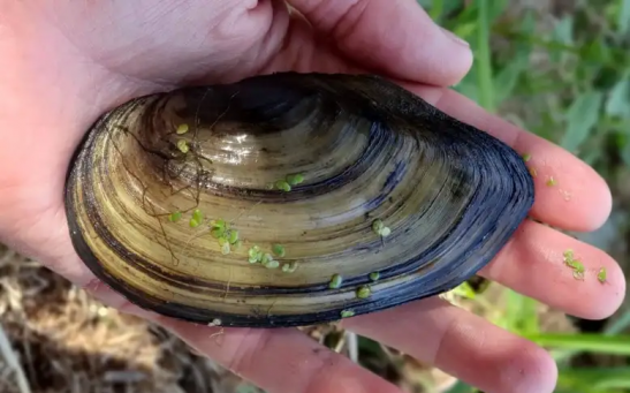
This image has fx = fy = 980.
[request] Verify: width of the freshwater mussel > 2 inches?
A: No B: Yes
[reply] B
[request] How much does the freshwater mussel measure along its longest side?
A: 13.7 inches B: 22.9 inches C: 8.2 inches D: 4.9 inches
[reply] D
[request] How much distance separates the camera from the freshwater mussel?
A: 10.1 inches B: 20.8 inches
[reply] A
